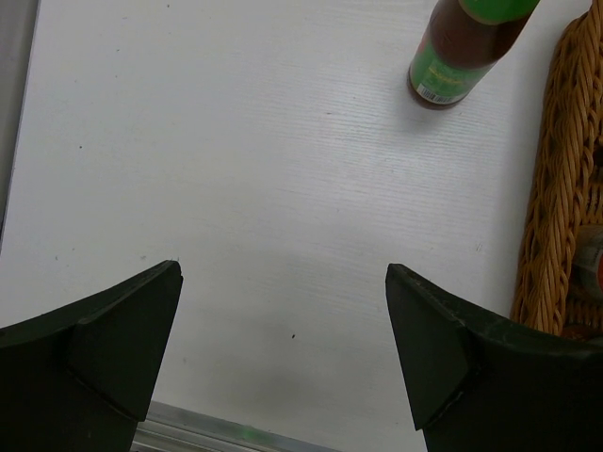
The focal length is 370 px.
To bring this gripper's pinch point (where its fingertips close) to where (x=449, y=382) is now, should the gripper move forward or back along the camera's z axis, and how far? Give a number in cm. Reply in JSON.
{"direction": "back", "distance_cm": 6.2}

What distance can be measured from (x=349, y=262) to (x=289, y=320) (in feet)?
0.245

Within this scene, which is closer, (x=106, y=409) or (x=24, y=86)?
(x=106, y=409)

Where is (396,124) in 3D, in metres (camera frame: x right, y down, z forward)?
(0.088, -0.090, 0.317)

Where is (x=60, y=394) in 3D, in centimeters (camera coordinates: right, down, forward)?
(-4.9, 3.4, 7.6)

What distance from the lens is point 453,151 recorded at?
31.1 centimetres

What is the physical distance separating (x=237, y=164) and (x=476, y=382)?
0.291m

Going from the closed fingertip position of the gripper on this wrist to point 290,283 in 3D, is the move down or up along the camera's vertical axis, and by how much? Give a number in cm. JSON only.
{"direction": "down", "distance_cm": 3.2}

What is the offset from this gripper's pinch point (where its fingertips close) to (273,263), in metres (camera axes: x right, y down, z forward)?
(-0.013, 0.013, 0.184)

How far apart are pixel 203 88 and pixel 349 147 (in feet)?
0.478

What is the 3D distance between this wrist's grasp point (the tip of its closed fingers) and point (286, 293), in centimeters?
18.7

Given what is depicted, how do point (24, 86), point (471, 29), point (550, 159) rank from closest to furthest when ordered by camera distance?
point (471, 29) → point (550, 159) → point (24, 86)

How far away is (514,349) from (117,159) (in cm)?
36.8

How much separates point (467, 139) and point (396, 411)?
0.241 meters

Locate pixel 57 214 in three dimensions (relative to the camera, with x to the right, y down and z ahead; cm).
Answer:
(-23.4, -1.5, 36.3)

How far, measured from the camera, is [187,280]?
1.132 ft

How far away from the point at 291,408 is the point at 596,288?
0.835 ft

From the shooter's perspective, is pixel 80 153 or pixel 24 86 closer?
pixel 80 153

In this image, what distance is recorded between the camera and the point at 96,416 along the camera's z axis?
0.295 feet

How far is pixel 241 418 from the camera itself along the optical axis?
34.0cm

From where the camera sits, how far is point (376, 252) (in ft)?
1.054

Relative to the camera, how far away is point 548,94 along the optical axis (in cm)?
29.2

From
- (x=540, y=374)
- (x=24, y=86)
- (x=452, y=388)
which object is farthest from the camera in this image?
(x=24, y=86)

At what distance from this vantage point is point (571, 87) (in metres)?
0.258

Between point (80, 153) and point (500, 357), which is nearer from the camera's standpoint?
point (500, 357)

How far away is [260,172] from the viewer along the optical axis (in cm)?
33.4

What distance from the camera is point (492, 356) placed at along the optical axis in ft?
0.223
